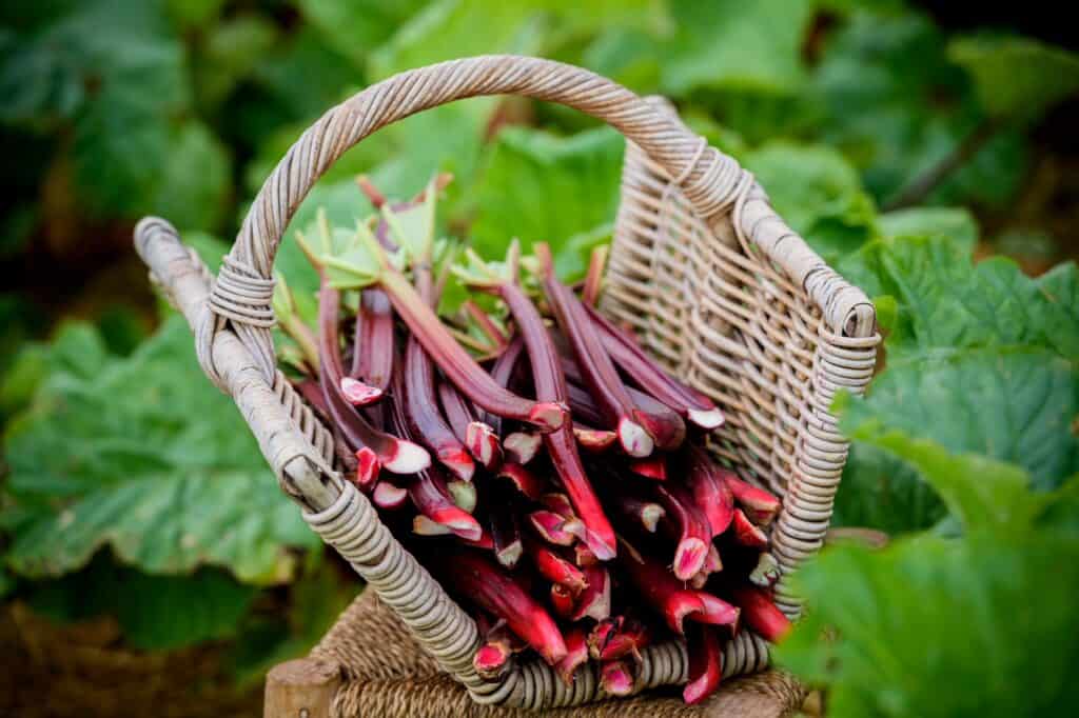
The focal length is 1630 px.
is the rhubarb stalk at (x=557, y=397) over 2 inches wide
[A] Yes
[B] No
[B] No
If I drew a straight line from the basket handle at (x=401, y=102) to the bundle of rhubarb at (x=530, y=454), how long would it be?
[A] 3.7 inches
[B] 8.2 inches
[B] 8.2 inches
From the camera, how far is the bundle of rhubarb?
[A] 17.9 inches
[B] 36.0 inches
[B] 36.0 inches
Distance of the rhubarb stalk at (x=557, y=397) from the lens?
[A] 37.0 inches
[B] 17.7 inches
[A] 37.0 inches
